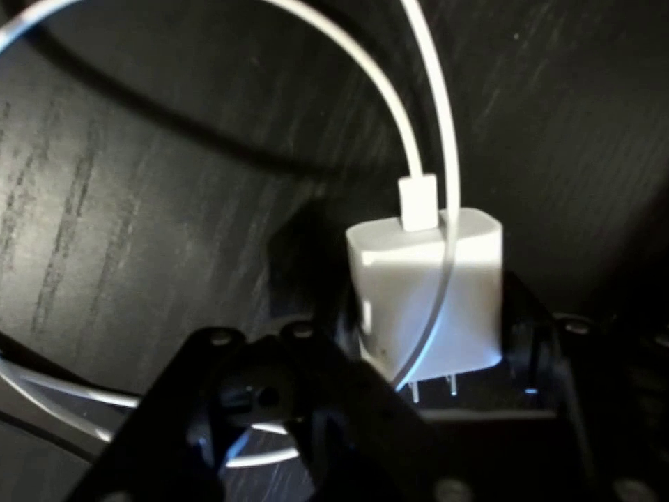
Can you see whether the surface at (x=249, y=192) or the surface at (x=394, y=454) is farther from the camera?
Answer: The surface at (x=249, y=192).
What depth does the camera see the surface at (x=82, y=364) at in centimeters?
Answer: 16.1 centimeters.
Kindly provide the distance between the surface at (x=249, y=192) and the surface at (x=666, y=189). Give it in centimeters.
Answer: 14.2 centimeters.
What's the straight distance from the surface at (x=168, y=125) over to the surface at (x=471, y=37) in centimeters?
Answer: 9.0 centimeters.
Give the depth of the surface at (x=168, y=125) relative to the camera. Give it in centimeters.
Answer: 14.2 centimeters.
how far is it the surface at (x=582, y=77) to the surface at (x=394, y=454)
Give it in centimeters.
Answer: 13.6 centimeters.
